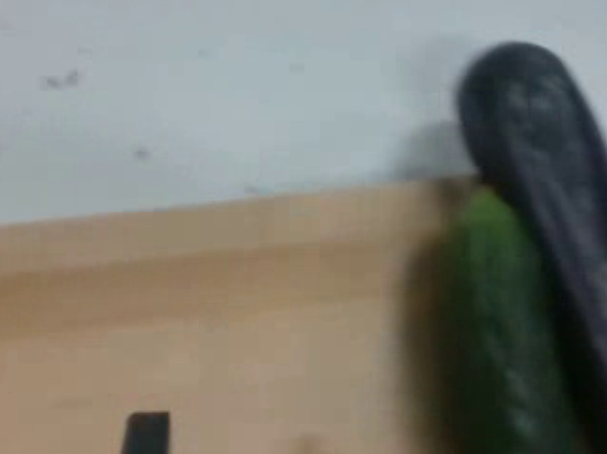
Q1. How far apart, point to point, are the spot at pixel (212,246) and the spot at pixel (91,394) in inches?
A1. 2.7

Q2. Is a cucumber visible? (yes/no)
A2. Yes.

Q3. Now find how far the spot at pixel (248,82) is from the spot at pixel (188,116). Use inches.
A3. 1.1

